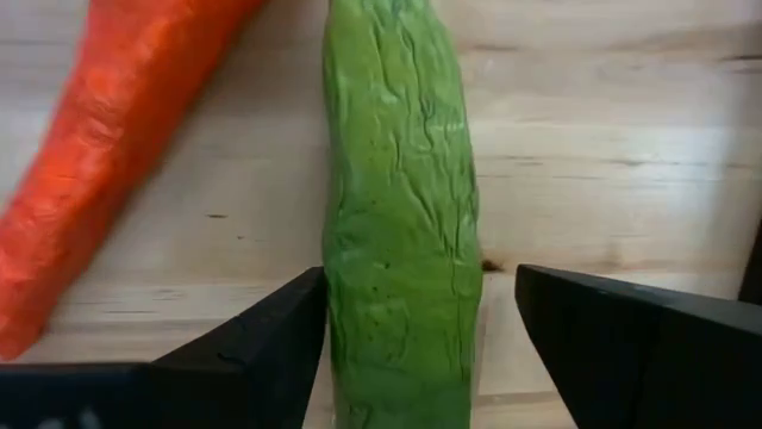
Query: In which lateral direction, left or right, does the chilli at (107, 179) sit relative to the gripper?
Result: I'm going with left.
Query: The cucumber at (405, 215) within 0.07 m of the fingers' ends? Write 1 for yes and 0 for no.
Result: 1
